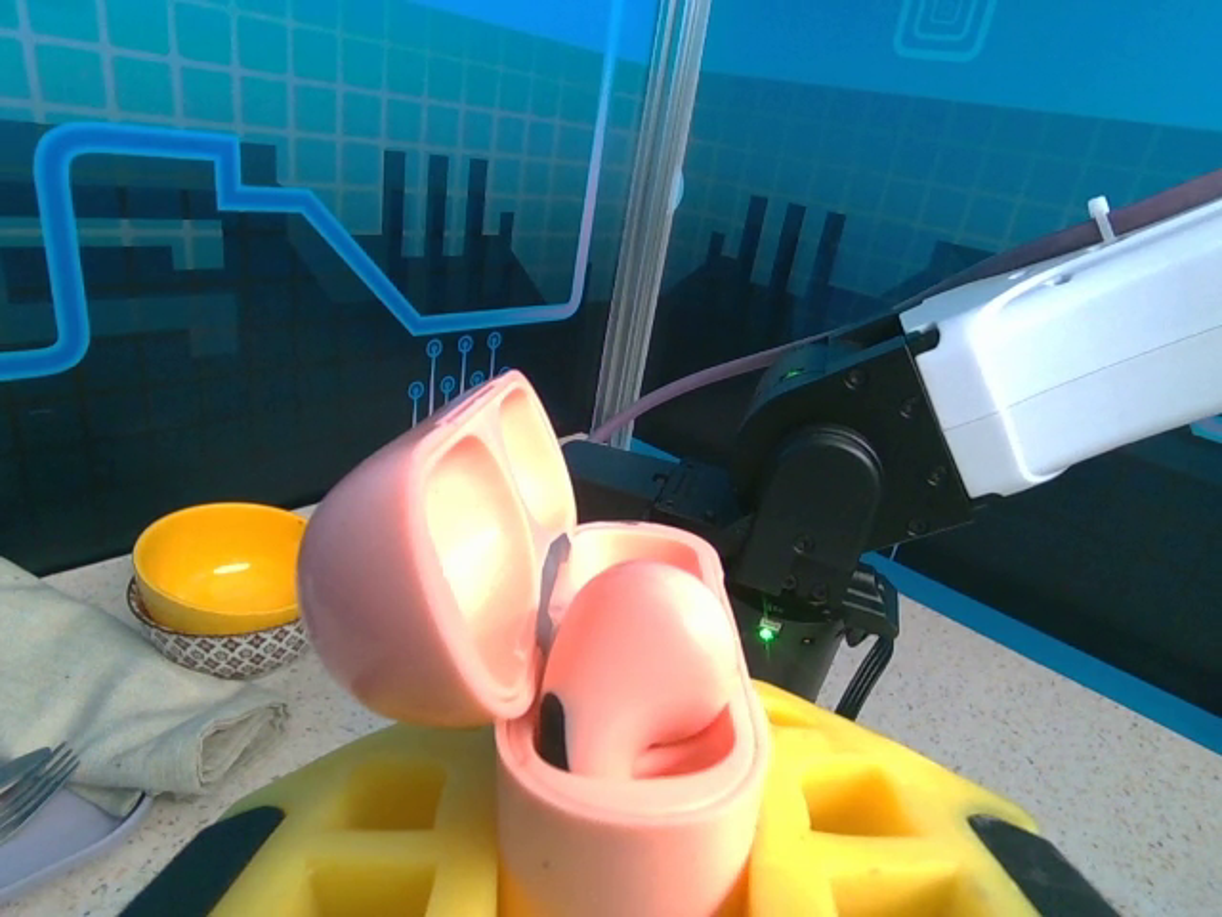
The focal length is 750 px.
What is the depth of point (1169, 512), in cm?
57.7
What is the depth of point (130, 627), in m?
0.433
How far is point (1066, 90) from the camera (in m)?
0.568
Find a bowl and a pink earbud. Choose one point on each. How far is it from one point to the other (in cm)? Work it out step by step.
Bowl: pixel (214, 562), depth ~ 46.6 cm
Pink earbud: pixel (642, 660), depth ~ 5.5 cm
Offset in the image plane ~ 25.8 cm
Depth offset = 46.6 - 5.5 = 41.1 cm
Total distance = sqrt(offset in the image plane**2 + depth offset**2) = sqrt(25.8**2 + 41.1**2) = 48.5 cm
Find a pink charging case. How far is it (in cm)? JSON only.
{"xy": [659, 849], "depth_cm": 4.9}
